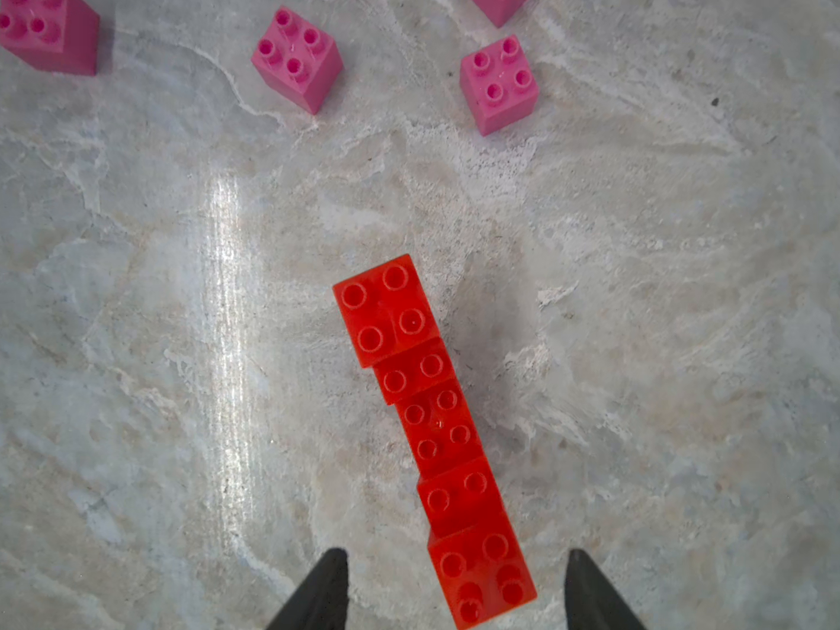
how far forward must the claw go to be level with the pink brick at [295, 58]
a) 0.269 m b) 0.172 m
b
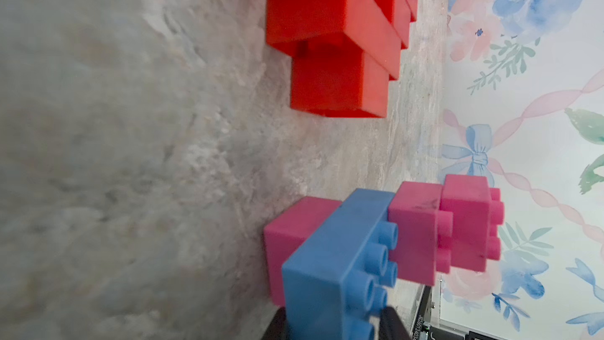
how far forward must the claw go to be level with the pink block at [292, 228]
0.016 m
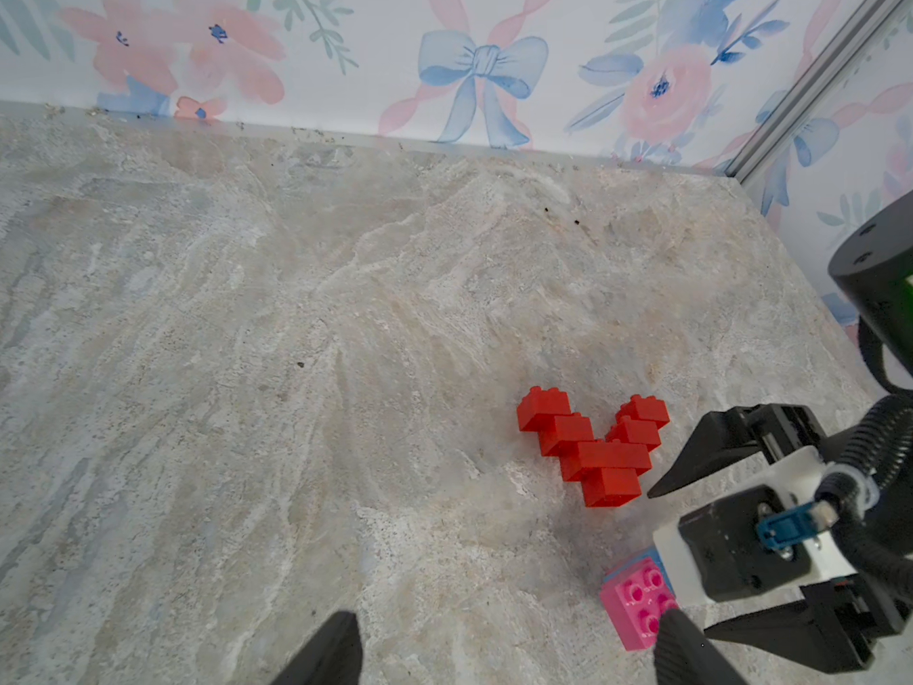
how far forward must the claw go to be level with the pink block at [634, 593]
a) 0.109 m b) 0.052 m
a
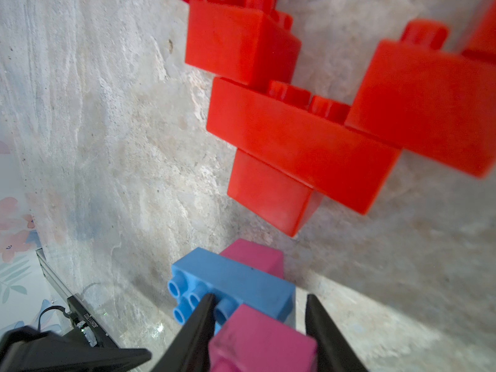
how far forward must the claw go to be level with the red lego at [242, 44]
0.015 m
